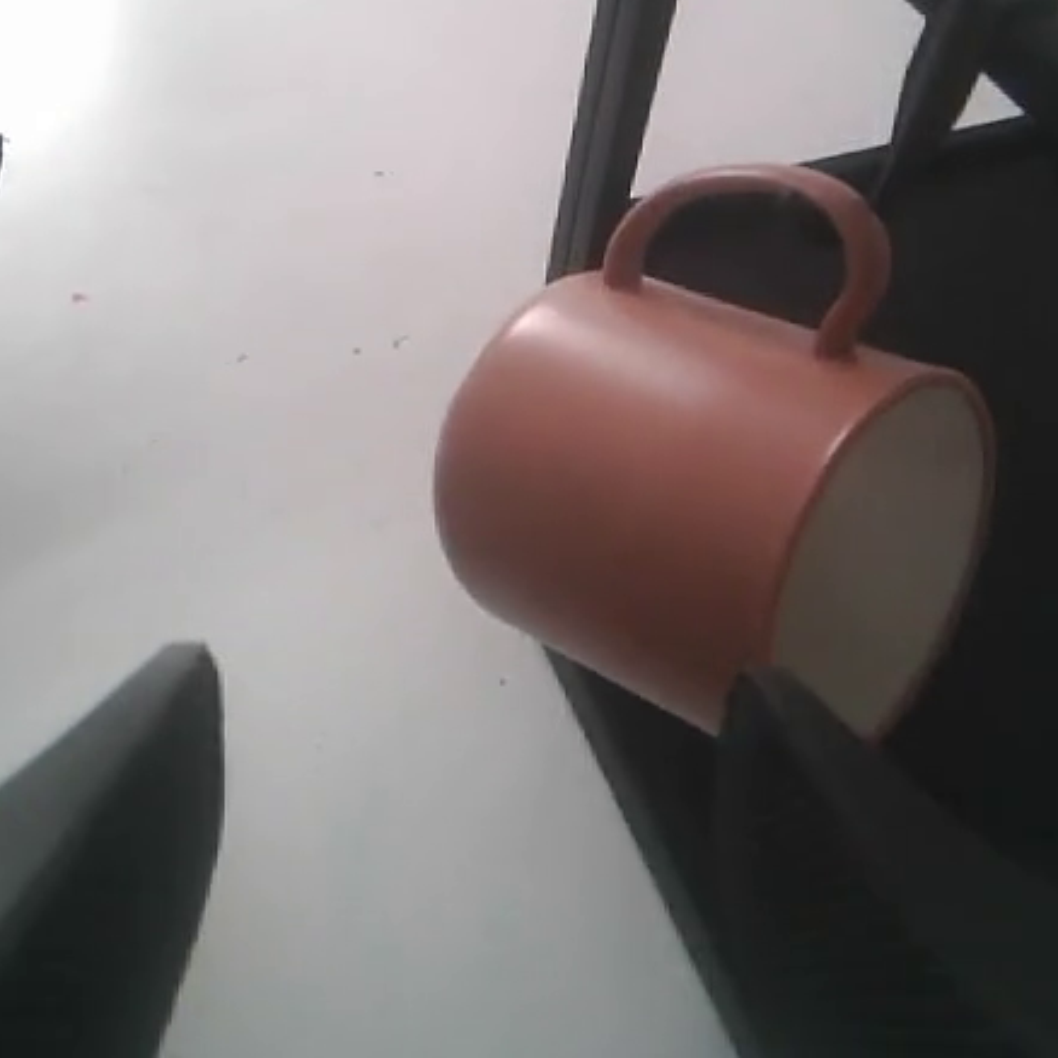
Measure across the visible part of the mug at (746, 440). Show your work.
True span ≈ 10.1 cm
Opposite edges: (607, 676), (876, 221)
Span in the image = √((876 − 607)² + (676 − 221)²) = 529 px
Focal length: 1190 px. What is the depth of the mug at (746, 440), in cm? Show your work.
Depth = focal length × true span / span in the image = 1190 × 10.1 / 529 = 22.7 cm
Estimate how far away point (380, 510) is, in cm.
50.1
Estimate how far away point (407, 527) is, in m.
0.497
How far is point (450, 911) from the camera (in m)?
0.402
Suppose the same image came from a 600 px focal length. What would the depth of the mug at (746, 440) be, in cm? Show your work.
Depth = focal length × true span / span in the image = 600 × 10.1 / 529 = 11.5 cm
